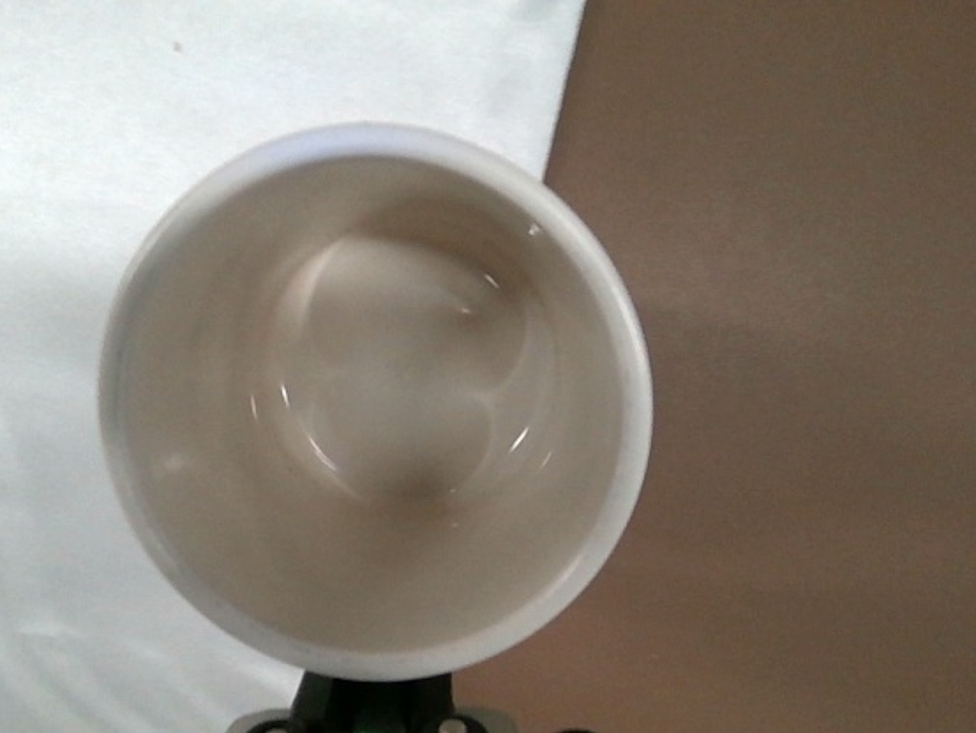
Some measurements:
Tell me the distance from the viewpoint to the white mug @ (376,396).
7.6 inches.
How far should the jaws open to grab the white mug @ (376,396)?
3.9 inches.
